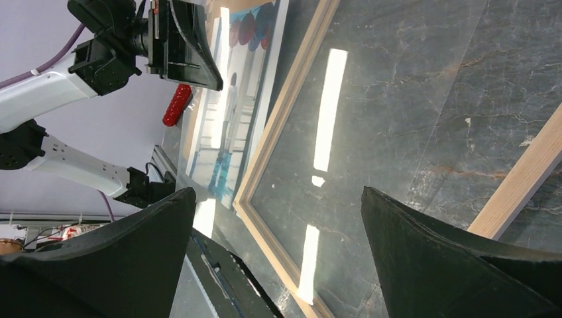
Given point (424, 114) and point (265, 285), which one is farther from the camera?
point (265, 285)

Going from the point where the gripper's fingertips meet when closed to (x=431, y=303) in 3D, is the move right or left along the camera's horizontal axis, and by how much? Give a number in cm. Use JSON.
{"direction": "right", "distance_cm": 4.5}

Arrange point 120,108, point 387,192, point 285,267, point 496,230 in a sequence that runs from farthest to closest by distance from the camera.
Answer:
point 120,108 → point 285,267 → point 387,192 → point 496,230

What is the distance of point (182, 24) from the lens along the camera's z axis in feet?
1.157

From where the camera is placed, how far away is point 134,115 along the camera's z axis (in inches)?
37.90

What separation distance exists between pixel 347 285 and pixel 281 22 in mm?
414

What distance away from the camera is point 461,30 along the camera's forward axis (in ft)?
0.911

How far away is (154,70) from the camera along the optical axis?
373mm

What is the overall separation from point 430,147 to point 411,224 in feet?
0.727

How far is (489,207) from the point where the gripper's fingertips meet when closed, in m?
0.192

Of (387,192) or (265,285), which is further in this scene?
(265,285)

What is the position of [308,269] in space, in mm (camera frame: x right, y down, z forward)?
(39, 147, 383)

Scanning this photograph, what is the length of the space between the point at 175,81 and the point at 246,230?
275 millimetres

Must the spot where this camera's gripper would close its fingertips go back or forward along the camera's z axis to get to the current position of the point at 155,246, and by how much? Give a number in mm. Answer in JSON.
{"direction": "back", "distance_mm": 47}

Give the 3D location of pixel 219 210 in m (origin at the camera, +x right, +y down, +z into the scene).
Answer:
(-0.125, 0.104, 0.595)

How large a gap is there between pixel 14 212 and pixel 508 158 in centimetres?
120.3

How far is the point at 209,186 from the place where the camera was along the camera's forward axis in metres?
0.639

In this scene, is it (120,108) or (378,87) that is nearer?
(378,87)

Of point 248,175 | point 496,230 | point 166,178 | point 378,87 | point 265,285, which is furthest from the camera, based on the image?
point 166,178

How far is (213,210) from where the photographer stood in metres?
0.612

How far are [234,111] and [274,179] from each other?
19.5 centimetres

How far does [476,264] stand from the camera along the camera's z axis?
62 millimetres

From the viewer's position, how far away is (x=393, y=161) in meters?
0.313

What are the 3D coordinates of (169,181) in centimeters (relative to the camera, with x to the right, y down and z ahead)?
(-31.7, 6.1, 82.6)

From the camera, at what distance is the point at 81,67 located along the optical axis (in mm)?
410

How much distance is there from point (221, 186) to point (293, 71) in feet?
0.921

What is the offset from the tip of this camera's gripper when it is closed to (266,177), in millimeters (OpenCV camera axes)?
(-21, 12, 336)
